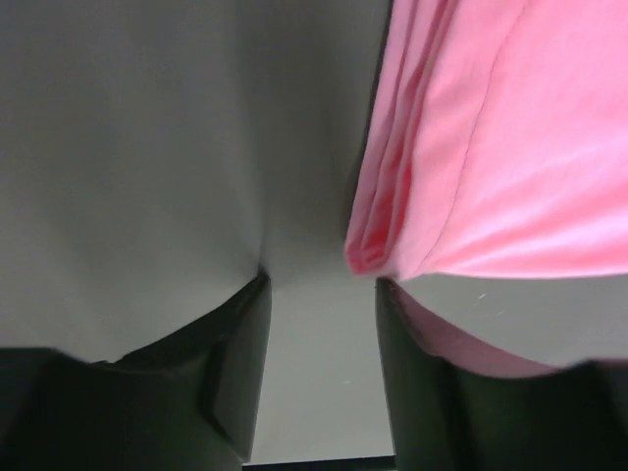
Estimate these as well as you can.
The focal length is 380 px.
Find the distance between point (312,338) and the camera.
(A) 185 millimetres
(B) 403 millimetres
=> A
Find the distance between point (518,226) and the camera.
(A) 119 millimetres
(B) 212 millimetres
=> A
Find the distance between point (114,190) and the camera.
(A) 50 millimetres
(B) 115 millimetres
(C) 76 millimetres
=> B
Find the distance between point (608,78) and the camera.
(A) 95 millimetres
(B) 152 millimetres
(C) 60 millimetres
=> A
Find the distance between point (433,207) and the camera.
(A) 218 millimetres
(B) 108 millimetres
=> B
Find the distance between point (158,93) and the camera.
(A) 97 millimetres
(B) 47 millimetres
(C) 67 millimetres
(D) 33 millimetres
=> A
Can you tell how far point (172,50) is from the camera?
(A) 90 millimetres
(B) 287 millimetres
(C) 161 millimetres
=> A
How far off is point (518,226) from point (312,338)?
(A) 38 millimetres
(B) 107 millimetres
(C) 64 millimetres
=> B
